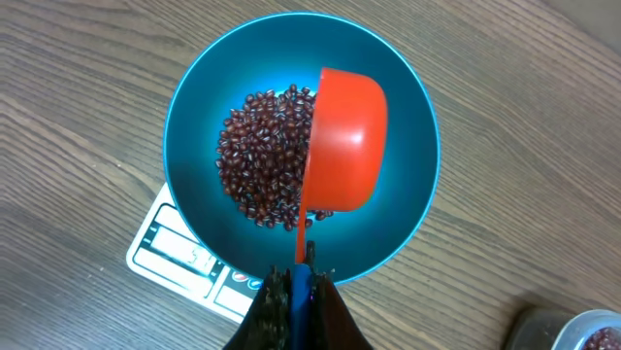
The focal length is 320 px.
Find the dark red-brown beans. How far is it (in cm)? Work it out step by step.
Location: (262, 160)
Edge pixels: (252, 219), (271, 91)
Apparent size = sqrt((271 - 252)^2 + (219 - 91)^2) = 129 px
Real size: about 9.9 cm
Depth = focal length * real size / apparent size = 320 * 9.9 / 129 = 24.6 cm
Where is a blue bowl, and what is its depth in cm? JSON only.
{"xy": [393, 234], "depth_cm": 20.4}
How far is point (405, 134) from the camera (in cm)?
22.4
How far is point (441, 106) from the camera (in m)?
0.315
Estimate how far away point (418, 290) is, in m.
0.298
